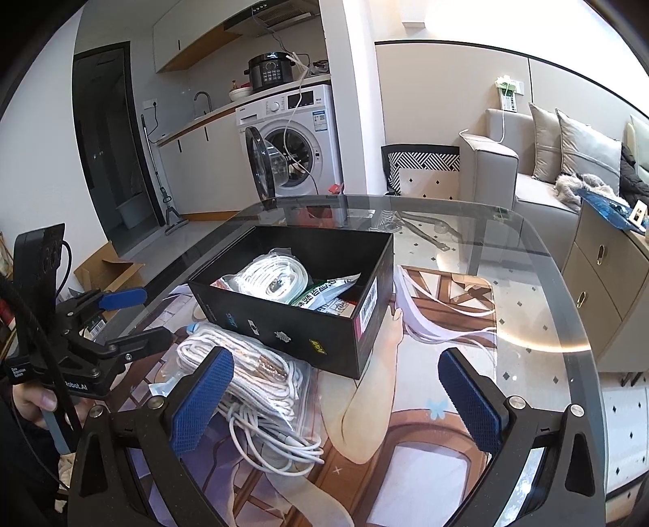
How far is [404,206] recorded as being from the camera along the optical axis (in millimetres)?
516

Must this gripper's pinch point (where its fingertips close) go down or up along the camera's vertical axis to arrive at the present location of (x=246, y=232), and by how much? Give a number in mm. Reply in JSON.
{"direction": "up", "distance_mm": 94}

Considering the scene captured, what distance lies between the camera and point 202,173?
1.649 metres

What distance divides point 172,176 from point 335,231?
7.681 ft

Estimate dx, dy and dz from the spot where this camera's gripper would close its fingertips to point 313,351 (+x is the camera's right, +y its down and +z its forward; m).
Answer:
(-0.019, 0.019, 0.062)

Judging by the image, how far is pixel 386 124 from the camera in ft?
4.676

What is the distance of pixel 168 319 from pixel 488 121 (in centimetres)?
171.3

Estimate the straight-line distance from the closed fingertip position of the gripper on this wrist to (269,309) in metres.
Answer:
0.074

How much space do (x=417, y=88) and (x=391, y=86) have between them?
0.173 m

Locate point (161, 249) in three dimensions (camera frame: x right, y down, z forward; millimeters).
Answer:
(-1424, -250, 1649)

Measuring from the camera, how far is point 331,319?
15.8 centimetres

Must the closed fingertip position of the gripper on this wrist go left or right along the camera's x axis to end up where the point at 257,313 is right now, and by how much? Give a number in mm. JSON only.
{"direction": "left", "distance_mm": 64}

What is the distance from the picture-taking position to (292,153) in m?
1.235

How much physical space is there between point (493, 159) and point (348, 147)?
0.715 metres

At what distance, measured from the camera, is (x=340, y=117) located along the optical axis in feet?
3.424

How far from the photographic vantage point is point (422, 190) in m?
1.614

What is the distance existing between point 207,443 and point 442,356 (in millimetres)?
190

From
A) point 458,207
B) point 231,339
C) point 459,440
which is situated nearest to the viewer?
point 459,440

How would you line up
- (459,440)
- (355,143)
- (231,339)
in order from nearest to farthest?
(459,440) → (231,339) → (355,143)

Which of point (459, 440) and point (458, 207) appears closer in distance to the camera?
point (459, 440)

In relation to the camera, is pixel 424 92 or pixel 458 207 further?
pixel 424 92

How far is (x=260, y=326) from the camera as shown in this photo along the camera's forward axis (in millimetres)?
202

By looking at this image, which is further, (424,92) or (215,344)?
(424,92)

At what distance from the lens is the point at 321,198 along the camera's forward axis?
601 millimetres

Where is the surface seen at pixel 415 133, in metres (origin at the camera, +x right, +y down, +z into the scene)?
(0.528, -0.978, 1.393)

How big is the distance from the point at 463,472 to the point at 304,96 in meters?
1.392

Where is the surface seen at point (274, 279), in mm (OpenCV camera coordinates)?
(-66, -2, 262)
